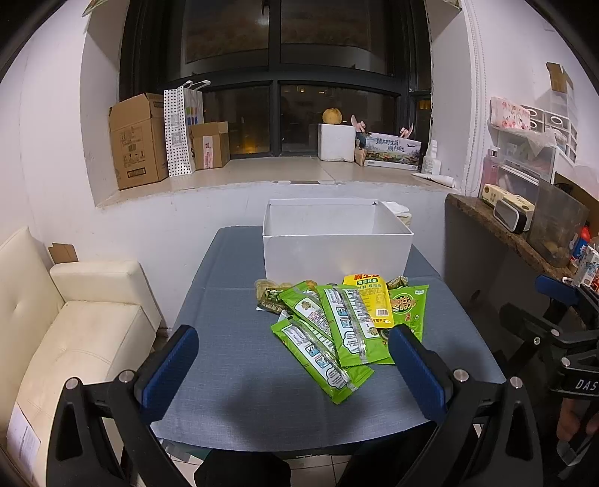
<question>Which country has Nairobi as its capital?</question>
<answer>Kenya</answer>
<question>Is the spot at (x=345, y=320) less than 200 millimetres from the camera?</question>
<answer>no</answer>
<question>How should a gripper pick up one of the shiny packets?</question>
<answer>Pinch it gently by an edge so the packaging doesn't tear or get crushed.</answer>
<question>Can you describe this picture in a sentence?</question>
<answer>Robot grippers reach toward a table holding an open box and some green and yellow packets, with a cream seat on the left and a dark window behind.</answer>
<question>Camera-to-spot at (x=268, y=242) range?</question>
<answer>399 millimetres</answer>
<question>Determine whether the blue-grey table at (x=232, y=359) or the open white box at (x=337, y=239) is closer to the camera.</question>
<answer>the blue-grey table</answer>
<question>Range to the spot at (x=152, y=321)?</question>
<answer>847 millimetres</answer>
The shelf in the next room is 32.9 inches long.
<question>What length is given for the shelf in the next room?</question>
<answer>The shelf is 32.9 inches long.</answer>
